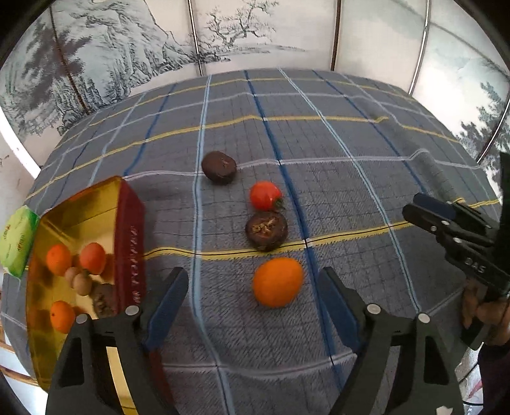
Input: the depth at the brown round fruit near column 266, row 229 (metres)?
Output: 0.164 m
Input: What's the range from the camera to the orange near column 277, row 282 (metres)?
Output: 0.130 m
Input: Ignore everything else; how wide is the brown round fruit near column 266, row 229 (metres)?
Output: 0.037 m
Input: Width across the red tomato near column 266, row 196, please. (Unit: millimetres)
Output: 30 mm
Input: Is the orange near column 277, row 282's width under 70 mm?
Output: yes
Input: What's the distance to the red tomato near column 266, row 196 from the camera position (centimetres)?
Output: 17.7 cm
